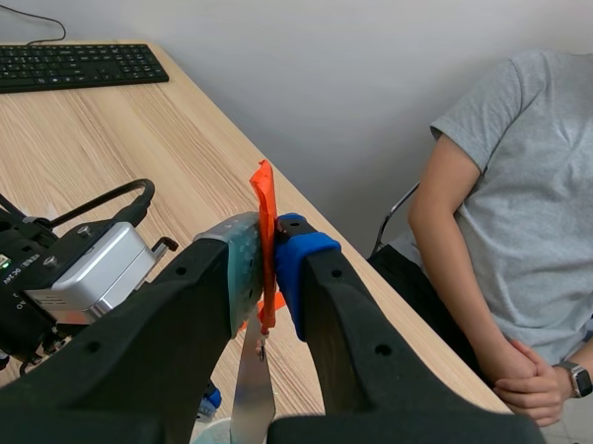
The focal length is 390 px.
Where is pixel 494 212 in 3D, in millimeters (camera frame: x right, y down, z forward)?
(369, -17, 705)

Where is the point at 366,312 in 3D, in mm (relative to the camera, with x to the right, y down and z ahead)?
(14, 18, 76)

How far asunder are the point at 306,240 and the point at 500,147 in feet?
2.357

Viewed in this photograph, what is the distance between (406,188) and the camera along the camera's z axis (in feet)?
3.489

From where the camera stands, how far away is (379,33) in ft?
2.551

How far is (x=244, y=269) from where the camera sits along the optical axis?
11.1 cm

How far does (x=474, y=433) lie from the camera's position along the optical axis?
43 millimetres

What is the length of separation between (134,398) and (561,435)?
1.822m

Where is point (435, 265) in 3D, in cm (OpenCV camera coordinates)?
(26.0, 8.2, 71.3)

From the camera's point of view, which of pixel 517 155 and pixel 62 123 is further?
pixel 517 155

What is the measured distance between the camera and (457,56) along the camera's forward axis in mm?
799

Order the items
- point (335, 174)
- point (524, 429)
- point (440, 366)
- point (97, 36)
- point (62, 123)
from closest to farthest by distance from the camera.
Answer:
point (524, 429) < point (440, 366) < point (62, 123) < point (97, 36) < point (335, 174)

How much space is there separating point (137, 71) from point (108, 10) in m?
0.188

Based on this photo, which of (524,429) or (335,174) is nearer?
(524,429)

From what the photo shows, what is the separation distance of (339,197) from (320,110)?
28.3cm

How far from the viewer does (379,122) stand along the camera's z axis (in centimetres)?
92.3

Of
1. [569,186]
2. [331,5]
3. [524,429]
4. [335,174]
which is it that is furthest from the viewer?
[335,174]

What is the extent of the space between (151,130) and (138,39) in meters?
0.315

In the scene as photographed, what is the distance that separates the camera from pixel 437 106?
88.1 cm

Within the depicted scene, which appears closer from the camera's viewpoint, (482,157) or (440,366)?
(440,366)

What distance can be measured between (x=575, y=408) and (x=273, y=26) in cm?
175.6

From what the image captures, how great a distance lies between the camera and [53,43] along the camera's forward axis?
2.233ft

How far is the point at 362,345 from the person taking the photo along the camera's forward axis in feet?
0.221
